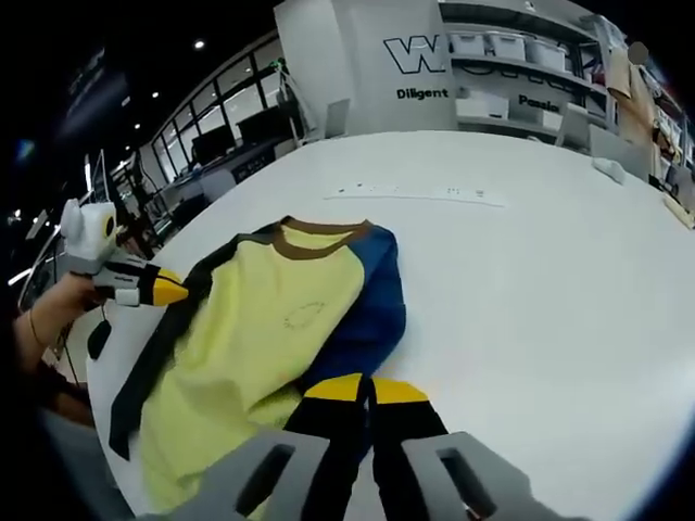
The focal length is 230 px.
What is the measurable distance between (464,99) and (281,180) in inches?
65.33

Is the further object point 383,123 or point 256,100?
point 256,100

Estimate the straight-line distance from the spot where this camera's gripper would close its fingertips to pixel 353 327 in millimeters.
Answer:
30

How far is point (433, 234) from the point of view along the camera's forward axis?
0.252 meters

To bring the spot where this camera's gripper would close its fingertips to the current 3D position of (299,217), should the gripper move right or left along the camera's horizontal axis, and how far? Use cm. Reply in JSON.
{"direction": "left", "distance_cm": 10.9}

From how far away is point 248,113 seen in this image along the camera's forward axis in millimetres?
2766

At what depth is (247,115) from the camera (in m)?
2.796

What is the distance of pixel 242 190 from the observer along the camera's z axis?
609mm

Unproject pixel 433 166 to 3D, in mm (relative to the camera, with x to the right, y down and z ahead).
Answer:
(155, -217, 422)

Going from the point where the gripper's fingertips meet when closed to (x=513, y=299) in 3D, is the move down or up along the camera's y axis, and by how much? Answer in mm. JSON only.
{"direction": "up", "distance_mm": 31}

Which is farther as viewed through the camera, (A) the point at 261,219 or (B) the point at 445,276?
(A) the point at 261,219

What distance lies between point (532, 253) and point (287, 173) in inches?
25.06

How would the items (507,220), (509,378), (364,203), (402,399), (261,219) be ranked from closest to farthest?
(402,399), (509,378), (507,220), (364,203), (261,219)

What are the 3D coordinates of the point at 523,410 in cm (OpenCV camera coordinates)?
(10.8, 9.1, 10.0)

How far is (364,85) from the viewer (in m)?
1.807

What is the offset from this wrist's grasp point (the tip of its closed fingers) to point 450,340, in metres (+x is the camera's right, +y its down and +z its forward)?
(0.056, -0.004, 0.028)

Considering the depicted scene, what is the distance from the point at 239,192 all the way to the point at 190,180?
2032 millimetres

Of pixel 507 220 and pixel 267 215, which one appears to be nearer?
pixel 507 220

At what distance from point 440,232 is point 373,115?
2.413 metres

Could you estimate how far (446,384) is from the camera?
13.2cm

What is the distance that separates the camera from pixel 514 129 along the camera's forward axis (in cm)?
139.9

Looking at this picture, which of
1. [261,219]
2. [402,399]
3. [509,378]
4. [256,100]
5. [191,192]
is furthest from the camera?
[256,100]

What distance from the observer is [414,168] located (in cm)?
42.4

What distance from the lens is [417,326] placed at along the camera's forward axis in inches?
6.69

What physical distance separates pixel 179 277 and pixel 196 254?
0.065 m

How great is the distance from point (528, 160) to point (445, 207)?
15.12 inches

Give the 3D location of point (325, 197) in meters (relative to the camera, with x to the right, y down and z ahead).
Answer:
(-0.061, -0.135, 0.396)
